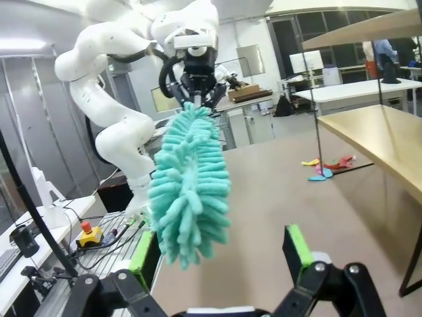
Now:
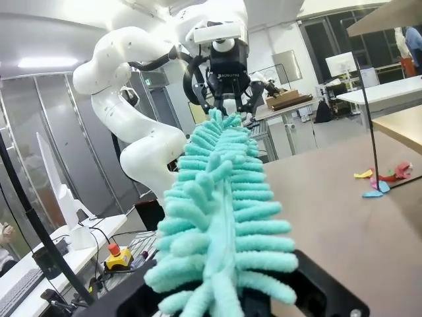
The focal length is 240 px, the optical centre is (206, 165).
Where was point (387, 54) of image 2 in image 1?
[352, 55]
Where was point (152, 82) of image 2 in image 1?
[115, 67]
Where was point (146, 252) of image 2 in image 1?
[115, 230]
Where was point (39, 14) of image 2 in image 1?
out of view
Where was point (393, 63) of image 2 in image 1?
[357, 65]
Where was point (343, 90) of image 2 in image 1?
[306, 86]
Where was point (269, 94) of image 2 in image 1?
[231, 87]
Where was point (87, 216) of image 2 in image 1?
[57, 198]
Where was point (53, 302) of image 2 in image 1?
[33, 277]
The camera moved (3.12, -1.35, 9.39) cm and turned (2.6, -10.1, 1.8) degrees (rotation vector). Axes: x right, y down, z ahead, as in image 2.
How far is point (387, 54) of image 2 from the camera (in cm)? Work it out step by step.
Same point in image 1: (352, 55)
Lens distortion: too large to triangulate
Depth by eye ≈ 442.4 cm
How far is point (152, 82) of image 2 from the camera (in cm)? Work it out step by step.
Same point in image 1: (115, 67)
Lens distortion: too large to triangulate
Depth by eye ≈ 501.9 cm
